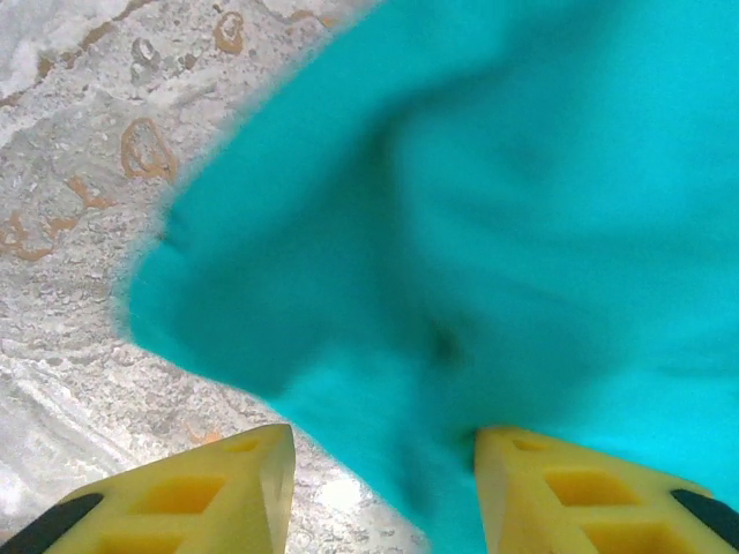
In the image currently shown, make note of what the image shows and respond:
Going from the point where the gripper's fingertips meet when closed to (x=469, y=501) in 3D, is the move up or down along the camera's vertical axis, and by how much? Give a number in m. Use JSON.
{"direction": "down", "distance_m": 0.023}

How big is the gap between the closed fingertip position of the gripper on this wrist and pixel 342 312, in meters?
0.033

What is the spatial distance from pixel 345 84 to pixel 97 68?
60 millimetres

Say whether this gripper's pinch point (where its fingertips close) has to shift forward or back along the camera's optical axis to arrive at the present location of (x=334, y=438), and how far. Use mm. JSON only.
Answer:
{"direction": "forward", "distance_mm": 25}

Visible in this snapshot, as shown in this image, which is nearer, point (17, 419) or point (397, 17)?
point (397, 17)

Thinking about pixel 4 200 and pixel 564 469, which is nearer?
pixel 564 469

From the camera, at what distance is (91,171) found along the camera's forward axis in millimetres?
111

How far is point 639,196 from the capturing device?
0.333ft

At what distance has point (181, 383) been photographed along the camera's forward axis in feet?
0.394

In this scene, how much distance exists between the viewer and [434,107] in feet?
0.332

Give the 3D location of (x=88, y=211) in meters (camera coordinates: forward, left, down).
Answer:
(0.113, 0.072, -0.017)

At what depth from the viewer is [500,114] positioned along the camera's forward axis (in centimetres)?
10.1

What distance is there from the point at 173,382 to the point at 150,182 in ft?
0.171

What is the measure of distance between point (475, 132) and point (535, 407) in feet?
0.220

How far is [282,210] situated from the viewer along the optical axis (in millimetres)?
108

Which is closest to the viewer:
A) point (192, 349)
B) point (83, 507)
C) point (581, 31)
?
point (83, 507)

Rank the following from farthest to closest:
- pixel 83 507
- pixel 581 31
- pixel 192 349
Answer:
pixel 192 349 > pixel 581 31 > pixel 83 507

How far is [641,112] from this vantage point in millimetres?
98

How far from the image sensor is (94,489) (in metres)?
0.065

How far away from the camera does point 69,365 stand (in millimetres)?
122

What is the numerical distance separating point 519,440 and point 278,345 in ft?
0.201

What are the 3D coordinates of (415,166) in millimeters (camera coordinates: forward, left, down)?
(103, -9, -25)

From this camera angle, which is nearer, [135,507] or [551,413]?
[135,507]

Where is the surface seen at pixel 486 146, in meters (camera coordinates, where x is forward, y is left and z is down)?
(0.102, -0.025, -0.030)

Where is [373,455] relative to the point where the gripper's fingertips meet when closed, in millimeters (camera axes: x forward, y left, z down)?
(25, 2, 11)

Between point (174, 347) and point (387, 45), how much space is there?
91mm

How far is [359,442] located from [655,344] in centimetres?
7.5
